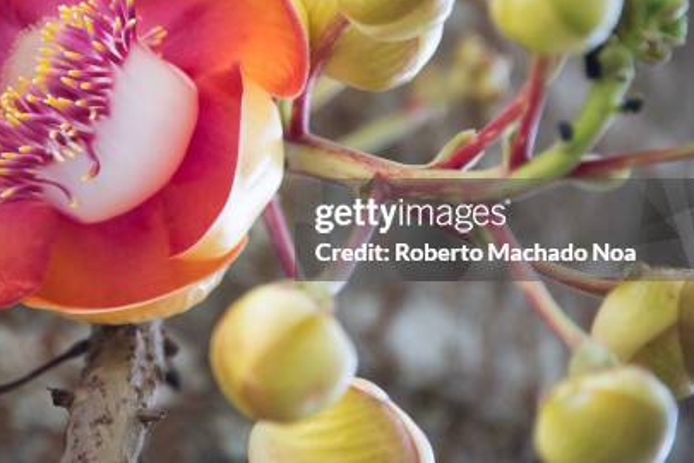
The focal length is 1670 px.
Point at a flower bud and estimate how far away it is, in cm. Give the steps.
Position in the image: (281, 354)
Opposite edges: (211, 336), (355, 371)
Apparent span = √((355 − 211)² + (371 − 336)²) = 148 px
Physical span ≈ 2.2 cm
Distance = focal length × physical span ÷ apparent span = 1670 × 2.2 ÷ 148 = 24.8 cm
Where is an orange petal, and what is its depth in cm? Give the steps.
Position in the image: (165, 223)
Opposite edges: (76, 314), (268, 96)
Apparent span = √((268 − 76)² + (314 − 96)²) = 290 px
Physical span ≈ 5.3 cm
Distance = focal length × physical span ÷ apparent span = 1670 × 5.3 ÷ 290 = 30.5 cm
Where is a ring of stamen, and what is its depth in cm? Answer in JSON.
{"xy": [59, 98], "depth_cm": 30.6}
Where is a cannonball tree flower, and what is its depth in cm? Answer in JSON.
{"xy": [59, 81], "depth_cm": 30.7}
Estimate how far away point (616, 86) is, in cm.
25.6
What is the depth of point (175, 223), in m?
0.305
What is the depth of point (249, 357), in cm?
24.7
